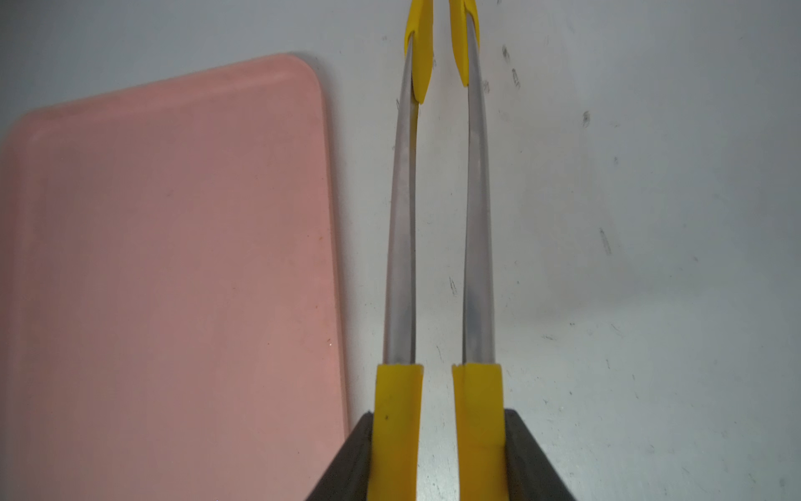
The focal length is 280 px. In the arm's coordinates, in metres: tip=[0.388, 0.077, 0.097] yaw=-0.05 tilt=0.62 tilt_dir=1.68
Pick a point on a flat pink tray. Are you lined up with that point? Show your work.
Flat pink tray: at (174, 260)
Spot straight below the gripper: (430, 421)
Gap right in the picture ≈ -0.193 m
Gap up in the picture ≈ 0.064 m
Picture right, in the arm's axes = (cos(yaw), sin(yaw)) = (cos(-0.05), sin(-0.05)) = (0.999, -0.050)
Picture up, in the arm's axes = (-sin(yaw), cos(yaw)) = (0.050, 0.999)
Move = gap right × picture right + gap up × picture up = -0.193 × (0.999, -0.050) + 0.064 × (0.050, 0.999) = (-0.190, 0.074) m
New position = tip + move = (0.388, 0.077) + (-0.190, 0.074) = (0.198, 0.151) m
Length of the move = √((-0.190)² + 0.074²) = 0.204 m
Lined up (within 0.02 m)? 0.204 ≥ 0.02, so no
